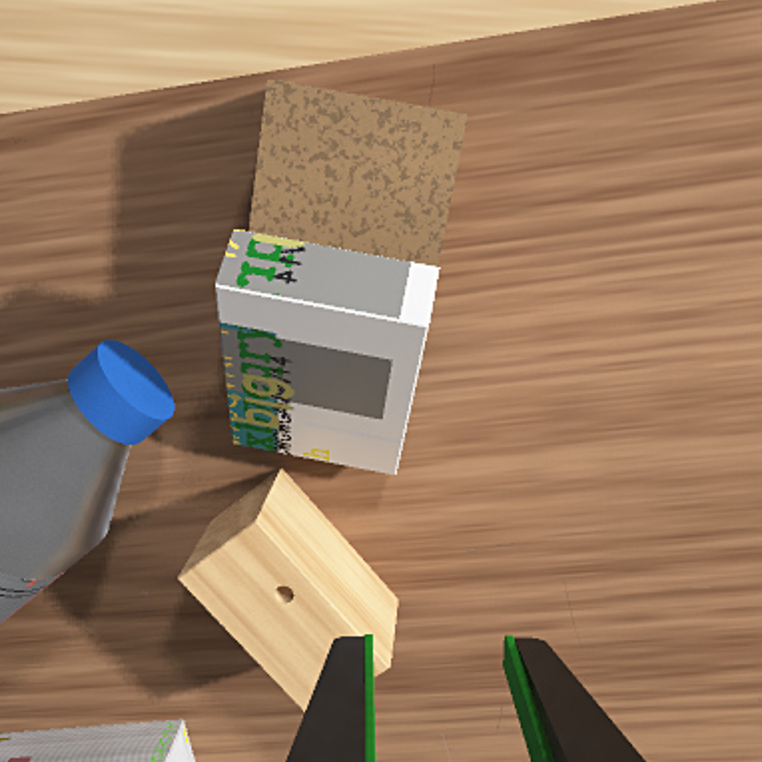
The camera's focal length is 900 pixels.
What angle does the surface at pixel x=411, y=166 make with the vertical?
Around 90°.
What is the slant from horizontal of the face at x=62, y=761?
Around 90°.
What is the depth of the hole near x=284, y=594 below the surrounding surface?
Around 4 mm.
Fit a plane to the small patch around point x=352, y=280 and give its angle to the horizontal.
Around 51°.
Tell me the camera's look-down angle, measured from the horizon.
Around 73°.
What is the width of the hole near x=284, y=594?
Around 6 mm.
